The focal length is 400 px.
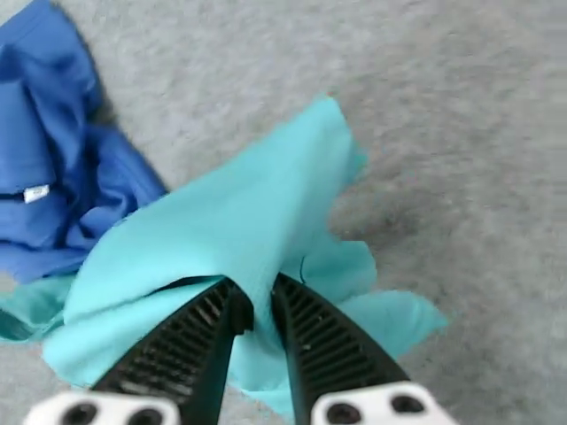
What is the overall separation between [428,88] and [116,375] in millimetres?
285

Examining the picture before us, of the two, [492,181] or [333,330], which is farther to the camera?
[492,181]

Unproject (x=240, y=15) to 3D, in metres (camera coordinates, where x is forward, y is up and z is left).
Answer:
(0.315, 0.150, 0.026)

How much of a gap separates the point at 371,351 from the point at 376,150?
22.5 centimetres

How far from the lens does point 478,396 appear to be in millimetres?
278

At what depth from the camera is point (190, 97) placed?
31.3cm

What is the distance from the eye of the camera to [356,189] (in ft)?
0.969

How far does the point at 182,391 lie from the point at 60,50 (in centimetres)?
32.5

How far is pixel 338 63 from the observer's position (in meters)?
0.304

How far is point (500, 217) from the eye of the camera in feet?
0.933

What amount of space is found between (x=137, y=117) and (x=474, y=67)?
0.836 feet

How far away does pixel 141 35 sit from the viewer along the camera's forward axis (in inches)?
12.66

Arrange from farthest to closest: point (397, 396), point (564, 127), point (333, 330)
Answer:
1. point (564, 127)
2. point (333, 330)
3. point (397, 396)

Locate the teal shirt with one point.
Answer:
(243,218)

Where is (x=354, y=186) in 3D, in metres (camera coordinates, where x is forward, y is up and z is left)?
(0.295, 0.016, -0.059)

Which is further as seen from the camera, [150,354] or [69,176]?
[69,176]

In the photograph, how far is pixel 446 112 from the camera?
0.962 feet

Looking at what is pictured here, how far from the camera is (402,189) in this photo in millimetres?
292
